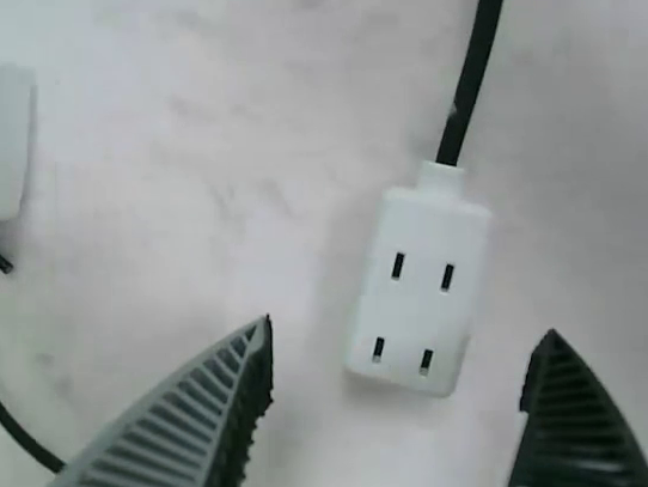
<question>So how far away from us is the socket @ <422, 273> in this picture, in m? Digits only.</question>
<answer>0.137</answer>
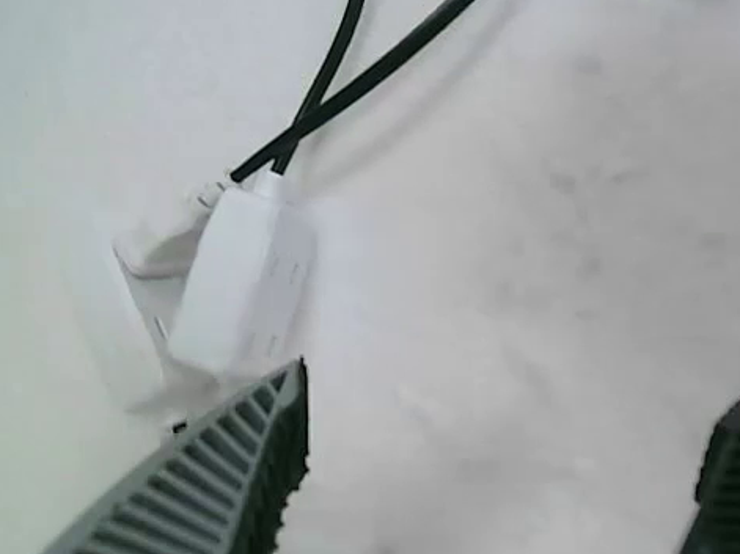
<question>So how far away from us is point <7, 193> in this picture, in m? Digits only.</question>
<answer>0.256</answer>
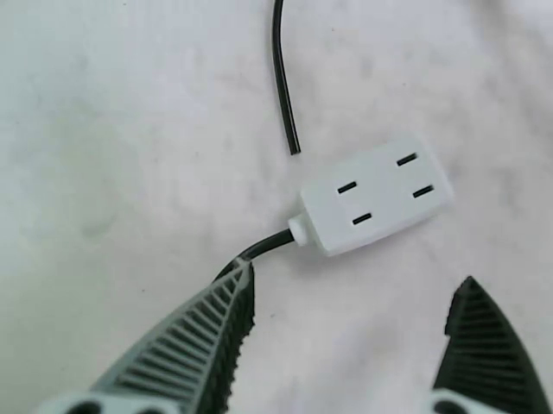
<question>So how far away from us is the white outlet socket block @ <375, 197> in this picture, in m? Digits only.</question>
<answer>0.131</answer>
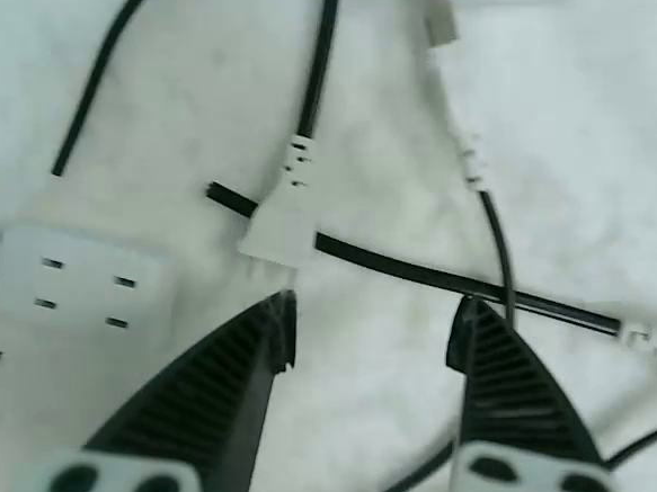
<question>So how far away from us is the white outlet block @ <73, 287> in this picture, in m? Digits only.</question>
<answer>0.143</answer>
